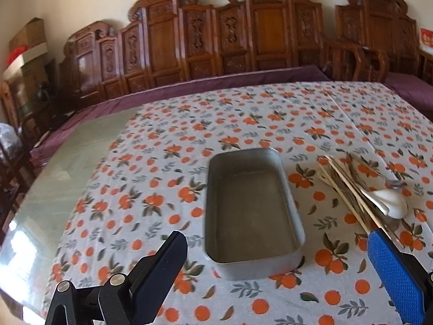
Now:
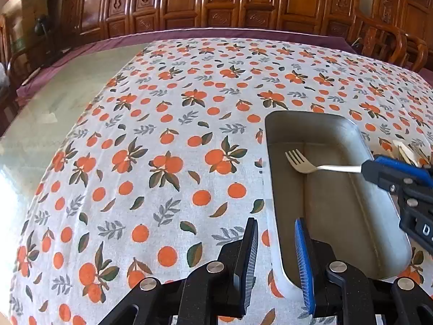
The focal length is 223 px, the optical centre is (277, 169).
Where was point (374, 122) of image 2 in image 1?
[315, 143]
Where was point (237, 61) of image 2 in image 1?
[206, 115]
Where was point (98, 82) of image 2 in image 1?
[104, 145]
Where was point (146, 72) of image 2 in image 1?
[138, 134]
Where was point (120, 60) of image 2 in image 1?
[119, 123]
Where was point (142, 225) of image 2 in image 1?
[138, 239]
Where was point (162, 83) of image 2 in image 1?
[150, 142]
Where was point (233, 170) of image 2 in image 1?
[195, 199]
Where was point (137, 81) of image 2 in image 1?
[132, 143]
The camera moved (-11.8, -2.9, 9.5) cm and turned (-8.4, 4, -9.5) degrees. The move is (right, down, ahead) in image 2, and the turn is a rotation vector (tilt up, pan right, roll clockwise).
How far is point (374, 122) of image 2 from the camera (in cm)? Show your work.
In image 1: (315, 143)
Lens distortion: too large to triangulate
Depth ≈ 38.9 cm
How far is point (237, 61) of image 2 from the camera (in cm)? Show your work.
In image 1: (206, 115)
Lens distortion: too large to triangulate
Depth ≈ 47.7 cm
